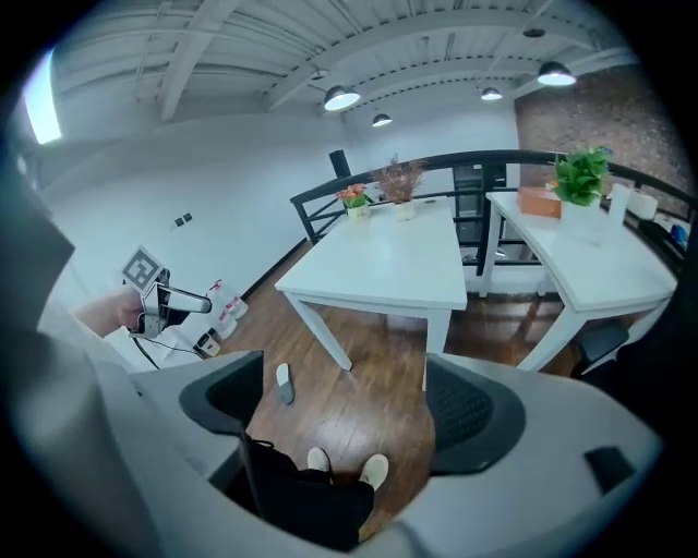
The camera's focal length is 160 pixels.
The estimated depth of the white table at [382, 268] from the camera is 50 cm.
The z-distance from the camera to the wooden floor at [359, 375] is 101 cm.
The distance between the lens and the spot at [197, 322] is 168 cm.
